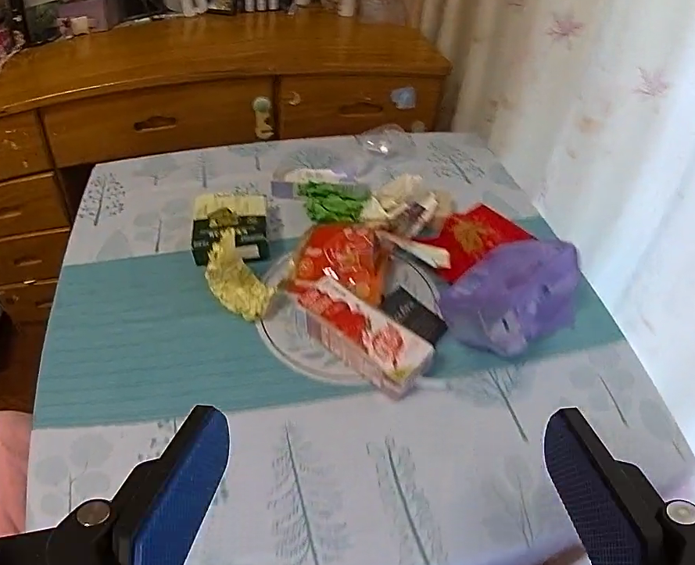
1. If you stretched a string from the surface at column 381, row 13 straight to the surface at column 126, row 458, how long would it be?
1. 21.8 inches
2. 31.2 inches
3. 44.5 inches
3. 44.5 inches
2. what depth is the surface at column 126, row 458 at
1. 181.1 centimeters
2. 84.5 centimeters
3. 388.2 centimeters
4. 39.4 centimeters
4. 39.4 centimeters
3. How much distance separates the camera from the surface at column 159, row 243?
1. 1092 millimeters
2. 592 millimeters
2. 592 millimeters
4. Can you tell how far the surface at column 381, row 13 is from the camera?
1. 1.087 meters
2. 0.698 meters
1. 1.087 meters
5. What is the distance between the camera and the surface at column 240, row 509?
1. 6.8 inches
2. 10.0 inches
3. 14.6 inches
3. 14.6 inches
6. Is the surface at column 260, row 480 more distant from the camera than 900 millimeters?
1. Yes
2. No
2. No
